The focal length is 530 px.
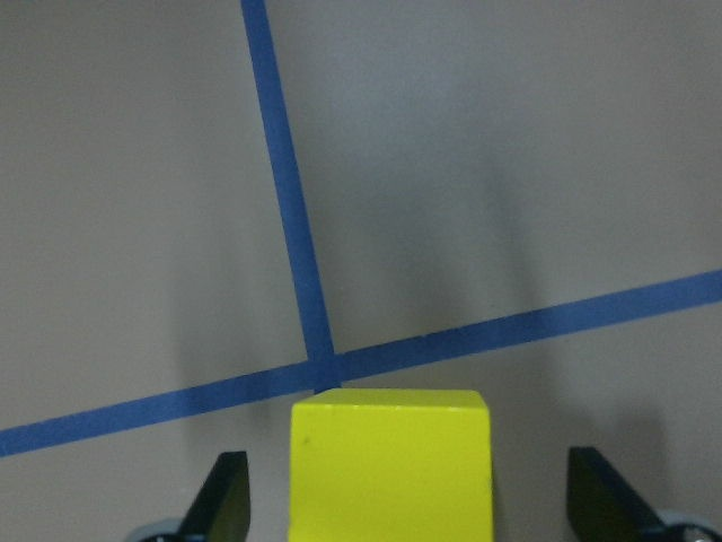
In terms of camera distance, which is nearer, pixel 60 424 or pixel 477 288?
pixel 477 288

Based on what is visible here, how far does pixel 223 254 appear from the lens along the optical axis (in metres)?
0.207

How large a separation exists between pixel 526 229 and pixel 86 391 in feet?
0.596

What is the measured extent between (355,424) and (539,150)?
0.382 feet

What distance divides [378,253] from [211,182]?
0.074 meters

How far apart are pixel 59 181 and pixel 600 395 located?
0.228 meters

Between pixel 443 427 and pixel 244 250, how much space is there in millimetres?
106

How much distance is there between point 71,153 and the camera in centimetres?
22.1

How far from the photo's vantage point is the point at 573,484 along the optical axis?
140 mm

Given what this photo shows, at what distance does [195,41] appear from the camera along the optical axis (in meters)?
0.217

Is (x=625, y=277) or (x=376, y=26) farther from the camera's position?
(x=376, y=26)

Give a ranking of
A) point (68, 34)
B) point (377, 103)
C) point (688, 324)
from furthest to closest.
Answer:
point (68, 34) > point (377, 103) > point (688, 324)

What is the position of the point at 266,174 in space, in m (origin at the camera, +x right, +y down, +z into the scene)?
(-0.041, -0.038, 0.208)

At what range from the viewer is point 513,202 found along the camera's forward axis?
191 millimetres

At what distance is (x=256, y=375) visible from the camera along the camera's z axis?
0.200m

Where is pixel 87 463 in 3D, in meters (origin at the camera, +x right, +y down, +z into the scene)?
(-0.111, 0.076, 0.207)

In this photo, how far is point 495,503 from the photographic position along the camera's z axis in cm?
18.4

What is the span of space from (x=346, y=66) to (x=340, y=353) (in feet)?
0.366

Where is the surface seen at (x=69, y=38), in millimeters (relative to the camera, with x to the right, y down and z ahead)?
(-129, -99, 226)

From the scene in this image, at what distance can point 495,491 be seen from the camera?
0.184 m

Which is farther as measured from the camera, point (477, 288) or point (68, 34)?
point (68, 34)

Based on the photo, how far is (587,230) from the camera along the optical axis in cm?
18.6

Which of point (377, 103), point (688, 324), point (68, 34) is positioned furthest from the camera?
point (68, 34)
